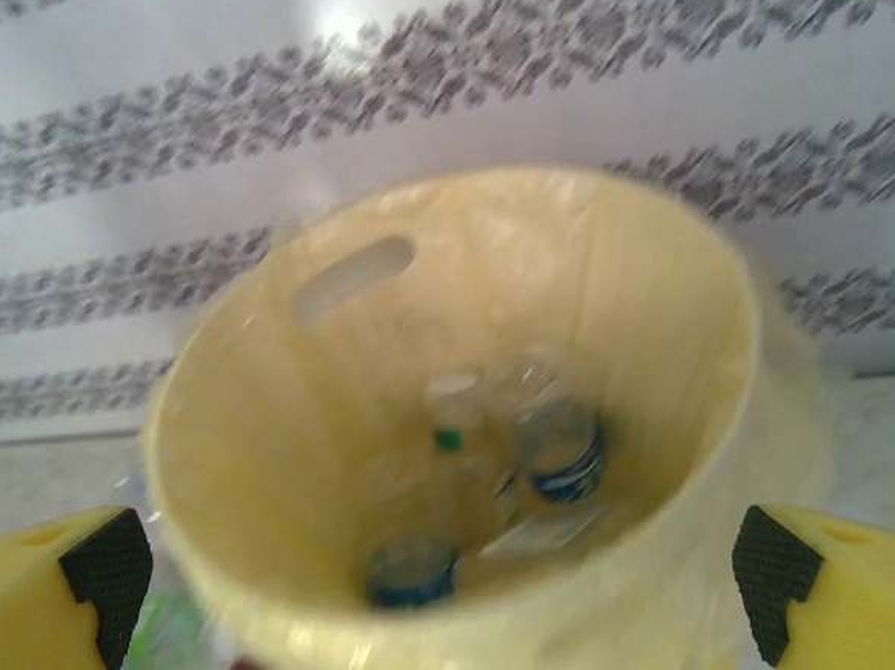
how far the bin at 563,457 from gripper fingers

Something like 0.343 m.

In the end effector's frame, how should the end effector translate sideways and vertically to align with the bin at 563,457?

The gripper should go 0.086 m to the right and 0.203 m down.

